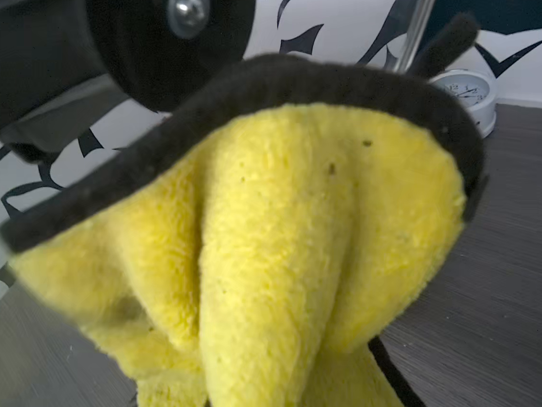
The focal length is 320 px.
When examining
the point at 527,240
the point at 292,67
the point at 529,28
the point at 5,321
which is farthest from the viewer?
the point at 5,321

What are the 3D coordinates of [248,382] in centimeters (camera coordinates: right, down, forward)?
(-0.5, 3.3, 6.4)

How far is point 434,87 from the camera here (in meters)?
0.063

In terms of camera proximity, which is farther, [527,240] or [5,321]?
[5,321]

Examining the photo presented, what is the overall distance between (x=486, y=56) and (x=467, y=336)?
32.4 cm

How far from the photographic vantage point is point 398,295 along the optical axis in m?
0.078

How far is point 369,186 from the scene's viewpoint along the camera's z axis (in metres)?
0.069

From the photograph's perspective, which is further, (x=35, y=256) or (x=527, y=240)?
(x=527, y=240)

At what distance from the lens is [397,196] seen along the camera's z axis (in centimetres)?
6.9

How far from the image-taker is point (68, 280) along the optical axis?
66 millimetres

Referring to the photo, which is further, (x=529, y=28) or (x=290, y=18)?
(x=290, y=18)

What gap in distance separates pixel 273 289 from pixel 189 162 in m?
0.029

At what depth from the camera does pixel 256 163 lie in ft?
0.197

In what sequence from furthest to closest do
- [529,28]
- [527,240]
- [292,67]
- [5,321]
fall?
1. [5,321]
2. [529,28]
3. [527,240]
4. [292,67]

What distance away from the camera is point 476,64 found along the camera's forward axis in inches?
16.72

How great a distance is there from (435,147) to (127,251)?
65 mm

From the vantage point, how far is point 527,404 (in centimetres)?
25.1

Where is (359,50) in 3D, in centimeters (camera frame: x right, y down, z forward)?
(13.8, -22.5, 50.7)

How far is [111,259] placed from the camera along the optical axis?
0.220ft

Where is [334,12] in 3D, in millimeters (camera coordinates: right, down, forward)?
(95, -271, 487)

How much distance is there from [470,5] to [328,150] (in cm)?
44.6

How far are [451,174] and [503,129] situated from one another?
0.419m

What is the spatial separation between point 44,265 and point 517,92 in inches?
20.81
